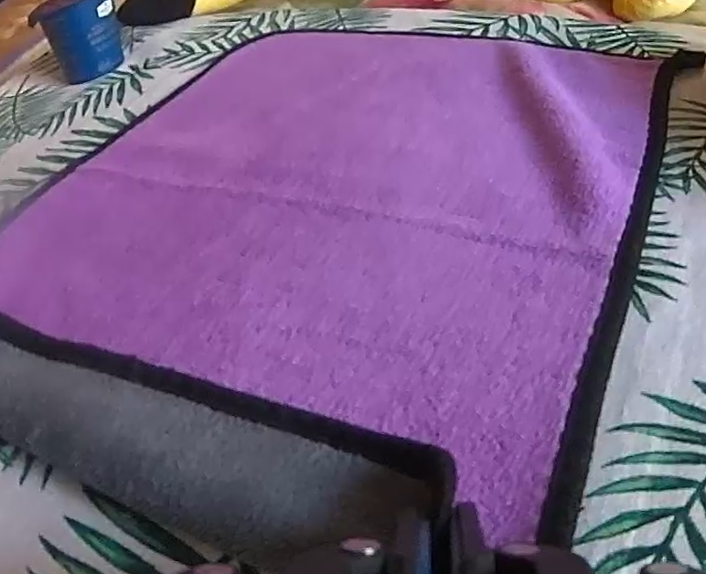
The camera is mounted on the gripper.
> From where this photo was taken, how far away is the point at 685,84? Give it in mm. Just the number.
325
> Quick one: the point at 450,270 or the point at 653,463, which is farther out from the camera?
point at 450,270
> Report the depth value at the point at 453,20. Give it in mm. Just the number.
426
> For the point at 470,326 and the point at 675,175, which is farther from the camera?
point at 675,175
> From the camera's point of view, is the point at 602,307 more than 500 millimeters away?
no
